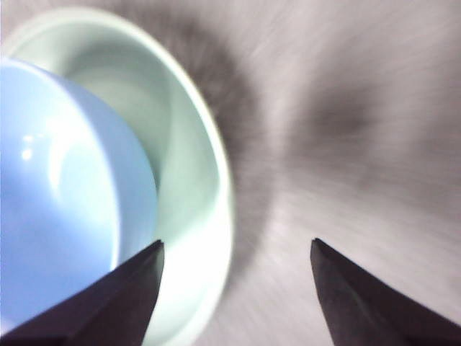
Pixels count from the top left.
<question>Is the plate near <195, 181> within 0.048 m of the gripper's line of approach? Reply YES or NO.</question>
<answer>YES.</answer>
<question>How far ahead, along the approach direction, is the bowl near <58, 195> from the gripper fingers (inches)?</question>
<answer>3.2 in.</answer>
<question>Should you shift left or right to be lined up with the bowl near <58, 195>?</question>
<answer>Left.</answer>
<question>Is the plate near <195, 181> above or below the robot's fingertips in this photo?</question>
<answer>Above.</answer>
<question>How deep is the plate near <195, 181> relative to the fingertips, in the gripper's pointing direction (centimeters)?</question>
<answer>5.2 cm.</answer>
